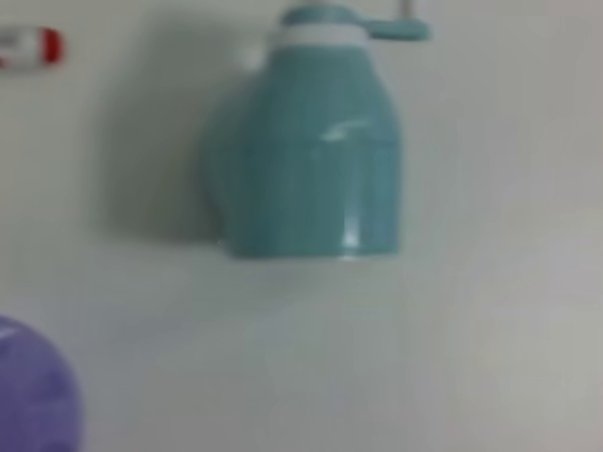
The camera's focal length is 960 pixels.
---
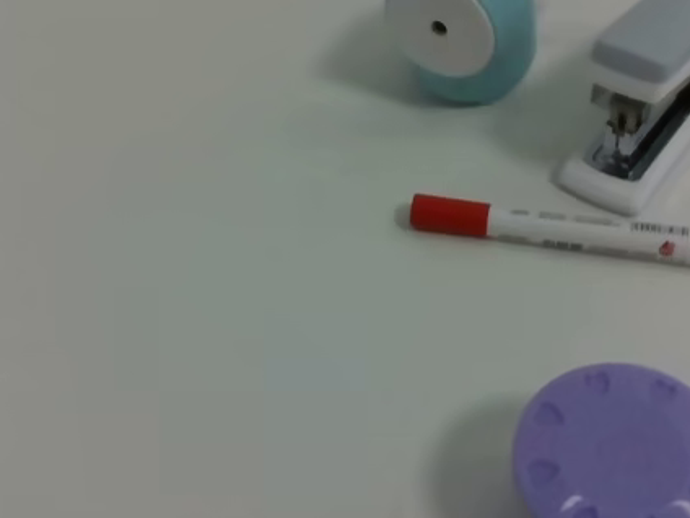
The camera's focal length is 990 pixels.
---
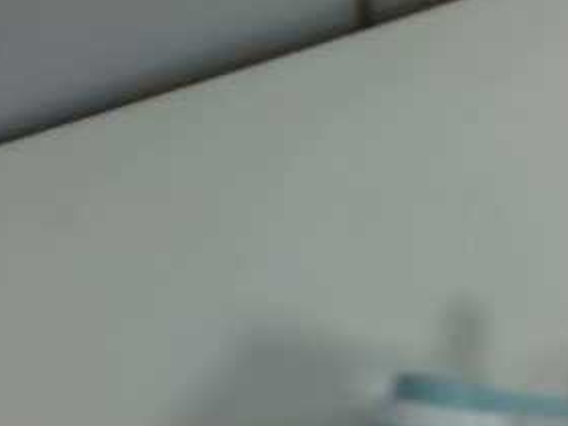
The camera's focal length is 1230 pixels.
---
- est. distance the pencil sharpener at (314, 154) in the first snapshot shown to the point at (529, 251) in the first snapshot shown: 14.1 centimeters
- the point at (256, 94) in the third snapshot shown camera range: 40.6 centimeters
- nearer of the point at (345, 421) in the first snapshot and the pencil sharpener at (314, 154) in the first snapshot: the pencil sharpener at (314, 154) in the first snapshot
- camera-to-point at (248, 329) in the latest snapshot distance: 39.5 centimeters
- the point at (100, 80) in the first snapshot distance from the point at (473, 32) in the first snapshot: 16.1 centimeters
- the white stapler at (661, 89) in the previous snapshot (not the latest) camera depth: 43.4 centimeters
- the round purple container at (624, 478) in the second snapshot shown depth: 33.9 centimeters
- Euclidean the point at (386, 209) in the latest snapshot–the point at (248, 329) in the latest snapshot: 5.9 centimeters
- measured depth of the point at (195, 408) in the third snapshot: 39.4 centimeters
